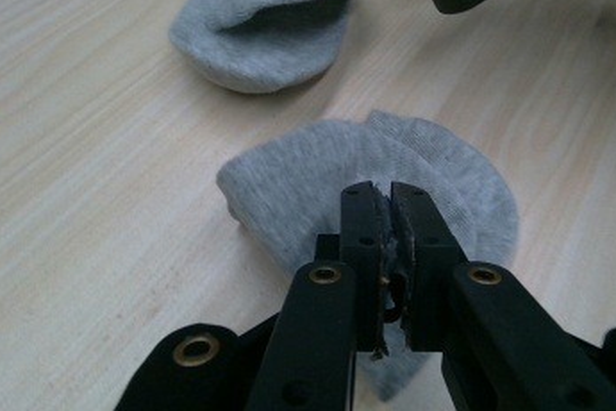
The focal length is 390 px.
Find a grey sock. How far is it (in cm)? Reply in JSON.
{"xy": [258, 31], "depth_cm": 17.0}
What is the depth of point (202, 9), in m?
0.172
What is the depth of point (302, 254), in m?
0.093
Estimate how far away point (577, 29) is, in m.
0.206
